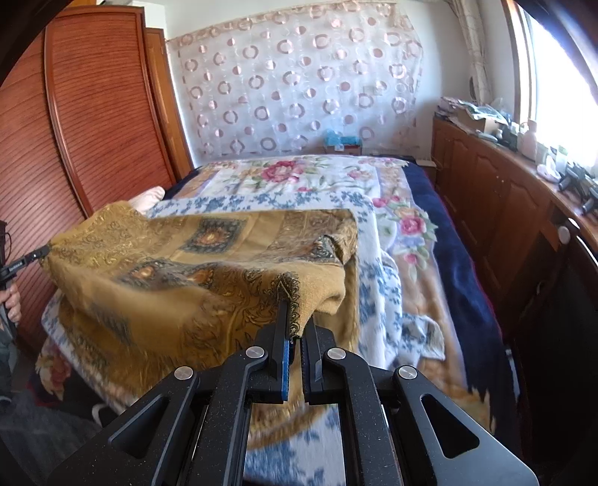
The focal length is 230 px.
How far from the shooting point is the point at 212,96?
70.37 inches

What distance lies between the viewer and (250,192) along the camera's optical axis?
1.118 meters

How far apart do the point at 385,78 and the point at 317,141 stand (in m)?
0.887

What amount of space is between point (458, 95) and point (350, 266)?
7.507 feet

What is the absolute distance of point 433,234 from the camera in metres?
0.710

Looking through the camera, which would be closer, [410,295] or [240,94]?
[410,295]

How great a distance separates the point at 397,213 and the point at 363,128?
1.353m

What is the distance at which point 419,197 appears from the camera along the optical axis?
0.914 meters

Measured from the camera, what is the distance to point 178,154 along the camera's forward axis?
2.048m

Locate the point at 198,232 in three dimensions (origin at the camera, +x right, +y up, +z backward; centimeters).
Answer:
(-17.7, 2.9, -40.8)

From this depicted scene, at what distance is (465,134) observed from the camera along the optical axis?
1.092m

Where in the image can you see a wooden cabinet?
(500, 194)

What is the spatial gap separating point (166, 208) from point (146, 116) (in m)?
1.032

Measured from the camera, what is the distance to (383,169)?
46.71 inches

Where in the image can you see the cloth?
(180, 277)

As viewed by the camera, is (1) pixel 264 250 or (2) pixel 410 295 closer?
(1) pixel 264 250

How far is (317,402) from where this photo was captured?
0.065 metres

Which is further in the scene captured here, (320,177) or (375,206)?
(320,177)

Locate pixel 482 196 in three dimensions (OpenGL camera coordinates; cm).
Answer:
(116.1, 31.3, -102.3)
